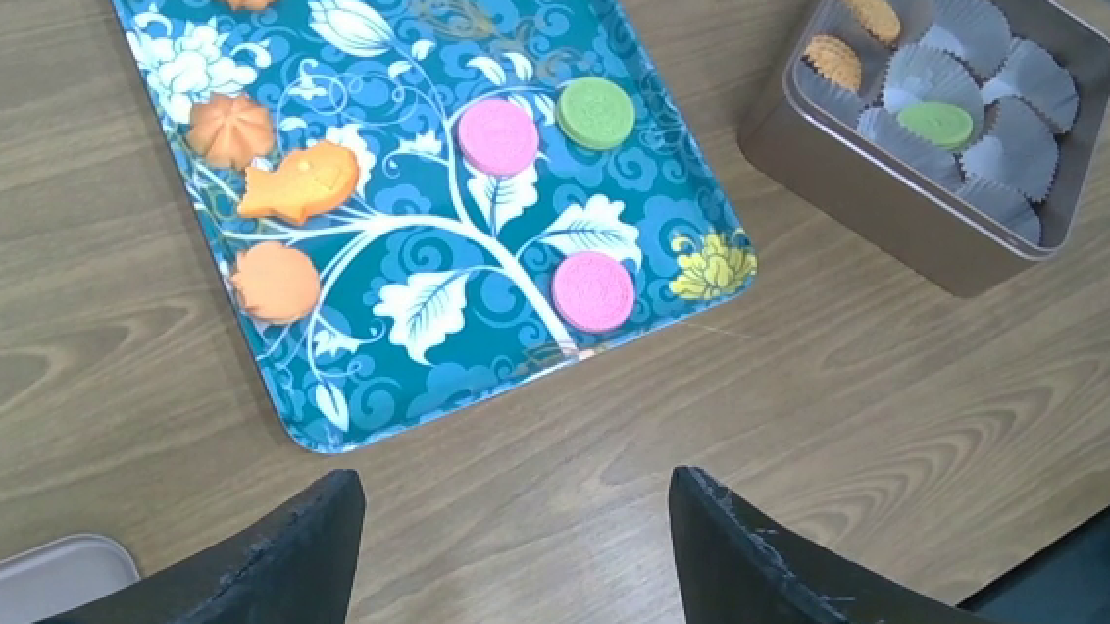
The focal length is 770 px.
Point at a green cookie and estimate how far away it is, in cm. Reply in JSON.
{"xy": [942, 122], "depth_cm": 46.6}
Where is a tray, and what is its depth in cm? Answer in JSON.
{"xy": [536, 38], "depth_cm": 44.3}
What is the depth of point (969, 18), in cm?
49.4
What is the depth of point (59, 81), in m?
0.375
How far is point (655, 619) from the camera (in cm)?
36.7
